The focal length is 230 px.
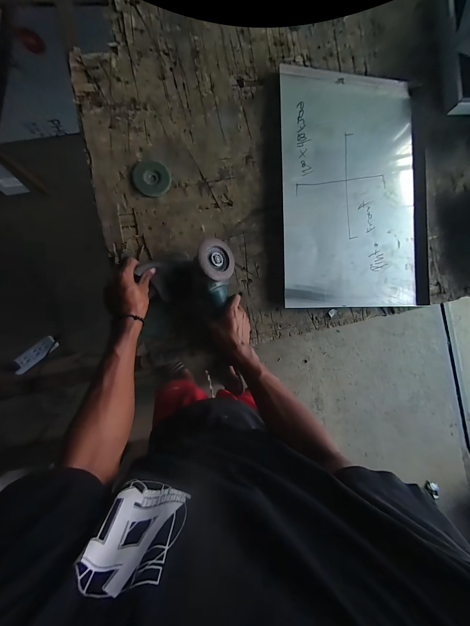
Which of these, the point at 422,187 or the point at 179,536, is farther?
the point at 422,187

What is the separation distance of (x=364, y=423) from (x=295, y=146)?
5.285 ft

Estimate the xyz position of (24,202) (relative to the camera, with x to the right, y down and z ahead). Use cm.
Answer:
(-112.6, -59.4, 123.9)

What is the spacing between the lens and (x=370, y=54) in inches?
25.74

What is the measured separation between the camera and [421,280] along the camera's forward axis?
0.65 metres

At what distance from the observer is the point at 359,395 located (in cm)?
149.0

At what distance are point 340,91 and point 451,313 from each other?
1.61 meters

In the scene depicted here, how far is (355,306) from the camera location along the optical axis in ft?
2.07

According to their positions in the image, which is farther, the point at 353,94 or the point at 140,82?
the point at 353,94

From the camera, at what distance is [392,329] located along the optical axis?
1.52 m

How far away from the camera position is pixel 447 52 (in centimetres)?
65.9

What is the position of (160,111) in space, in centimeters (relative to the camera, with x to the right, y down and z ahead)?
(-18.5, -49.9, 57.2)

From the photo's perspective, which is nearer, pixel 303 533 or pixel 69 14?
pixel 303 533

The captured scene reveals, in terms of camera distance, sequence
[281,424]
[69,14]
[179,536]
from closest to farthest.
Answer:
[179,536] → [281,424] → [69,14]

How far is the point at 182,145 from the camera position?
22.80 inches

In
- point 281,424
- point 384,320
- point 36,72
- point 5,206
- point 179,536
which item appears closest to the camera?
point 179,536

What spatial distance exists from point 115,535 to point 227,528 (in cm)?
10.2

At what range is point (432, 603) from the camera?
0.16 metres

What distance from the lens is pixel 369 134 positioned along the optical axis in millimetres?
635

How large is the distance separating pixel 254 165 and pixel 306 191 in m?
0.15

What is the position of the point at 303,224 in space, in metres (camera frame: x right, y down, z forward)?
(0.184, -0.237, 0.618)

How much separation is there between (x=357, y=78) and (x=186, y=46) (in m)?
0.47

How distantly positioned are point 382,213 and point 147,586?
82.4 centimetres
